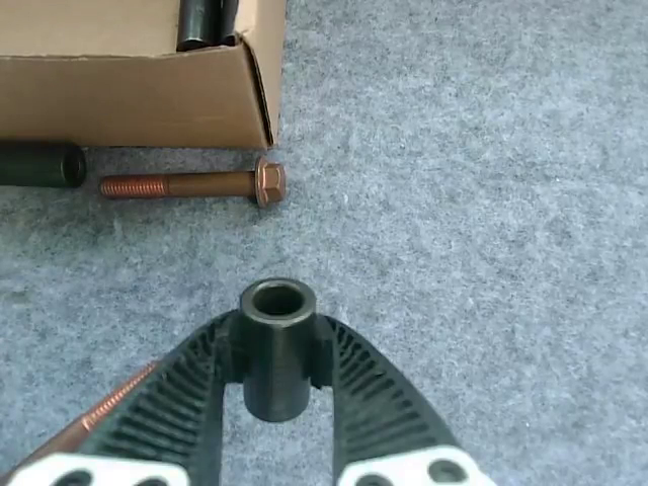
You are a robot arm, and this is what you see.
distance between the upright black sleeve at pixel [275, 305] and the spot at pixel [185, 52] ... 8.1 cm
distance between the spot at pixel [373, 408] and the spot at pixel [378, 309] ... 8.6 cm
distance between the spot at pixel [385, 206] and the spot at pixel [512, 95] ... 7.7 cm
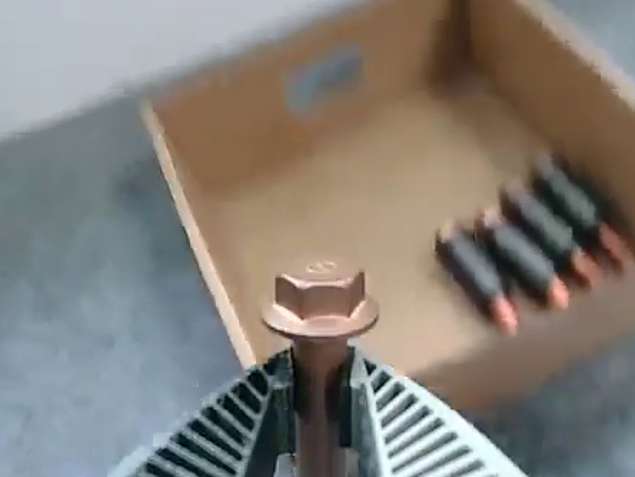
distance between the copper-coloured bolt at pixel [319, 304] and the spot at pixel [567, 421] ... 18.1 cm
distance between the spot at pixel [0, 45] and the spot at pixel [489, 364] ... 35.5 cm
distance between the spot at pixel [517, 125] and the spot at pixel [60, 26] ... 28.2 cm
